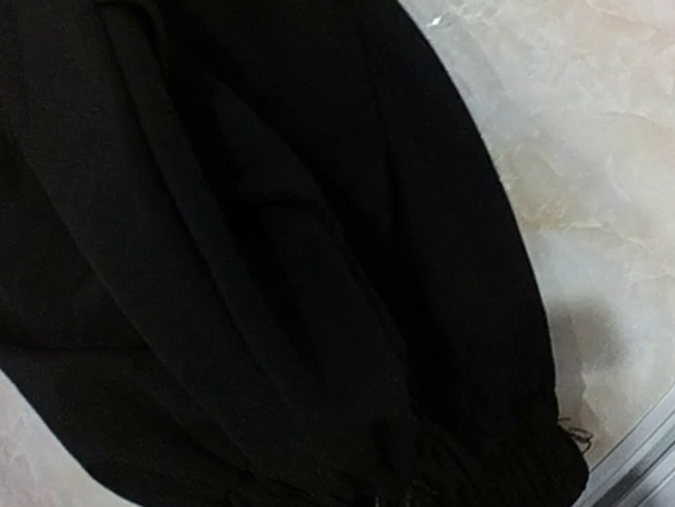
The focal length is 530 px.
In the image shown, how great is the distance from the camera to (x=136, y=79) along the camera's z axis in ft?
0.554

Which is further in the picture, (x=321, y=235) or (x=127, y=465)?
(x=127, y=465)

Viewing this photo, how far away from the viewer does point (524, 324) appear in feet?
0.545

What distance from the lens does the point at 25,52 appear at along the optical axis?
189mm

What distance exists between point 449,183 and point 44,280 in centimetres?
16.8

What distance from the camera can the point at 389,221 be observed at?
174 millimetres

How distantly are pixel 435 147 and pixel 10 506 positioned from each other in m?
0.314

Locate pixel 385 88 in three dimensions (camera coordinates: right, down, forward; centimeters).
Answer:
(1.6, -5.5, 17.3)

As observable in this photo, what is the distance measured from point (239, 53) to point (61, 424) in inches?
6.50

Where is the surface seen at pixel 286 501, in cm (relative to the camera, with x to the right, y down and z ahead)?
(-1.9, 8.5, 17.1)

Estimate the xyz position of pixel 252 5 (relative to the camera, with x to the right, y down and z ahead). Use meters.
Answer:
(-0.033, -0.091, 0.181)

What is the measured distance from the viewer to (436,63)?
17.0 centimetres

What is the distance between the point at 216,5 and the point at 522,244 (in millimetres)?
142

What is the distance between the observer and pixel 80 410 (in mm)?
193

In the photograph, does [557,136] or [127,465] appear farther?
[127,465]

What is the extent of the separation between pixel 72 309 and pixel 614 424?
0.701 feet

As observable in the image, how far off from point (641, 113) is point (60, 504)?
1.087ft

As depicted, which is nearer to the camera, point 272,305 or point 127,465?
point 272,305

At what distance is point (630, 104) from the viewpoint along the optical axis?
161 mm

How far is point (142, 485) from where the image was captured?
0.190 meters

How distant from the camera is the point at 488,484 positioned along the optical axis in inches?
6.30
